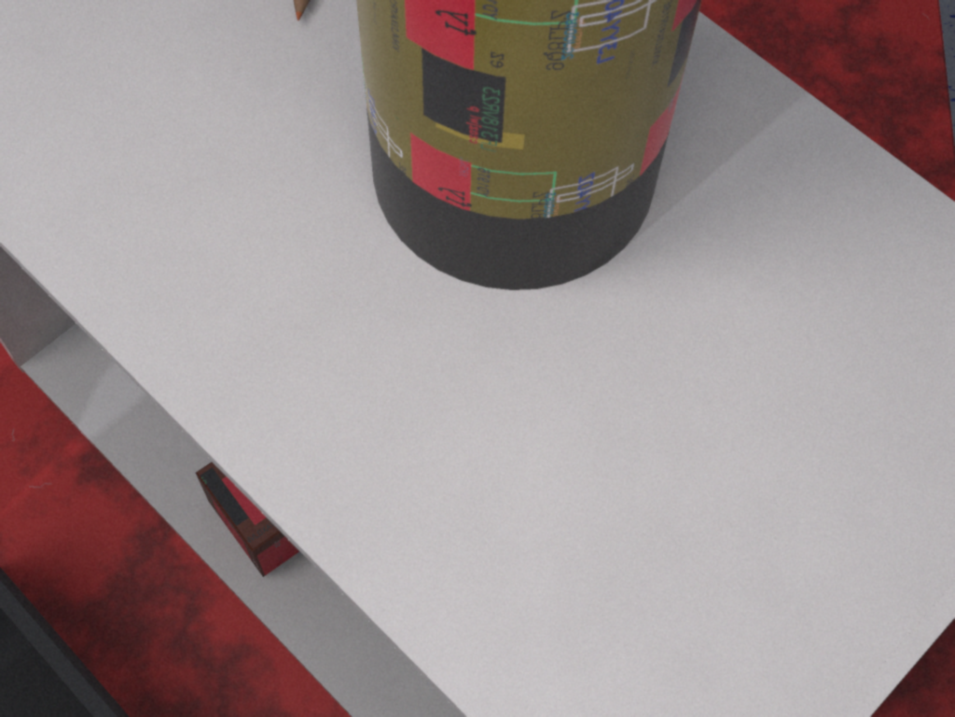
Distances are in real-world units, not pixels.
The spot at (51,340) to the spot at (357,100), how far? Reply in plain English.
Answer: Around 278 millimetres.
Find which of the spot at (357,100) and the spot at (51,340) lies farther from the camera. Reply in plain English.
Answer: The spot at (51,340) is further away.
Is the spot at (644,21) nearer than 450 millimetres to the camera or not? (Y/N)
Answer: Y
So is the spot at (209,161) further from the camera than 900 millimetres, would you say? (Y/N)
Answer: N
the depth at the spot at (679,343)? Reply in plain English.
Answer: Depth: 397 millimetres.
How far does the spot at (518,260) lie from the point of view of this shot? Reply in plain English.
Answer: It's 389 millimetres away.
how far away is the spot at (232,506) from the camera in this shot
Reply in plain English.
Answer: Approximately 573 millimetres.
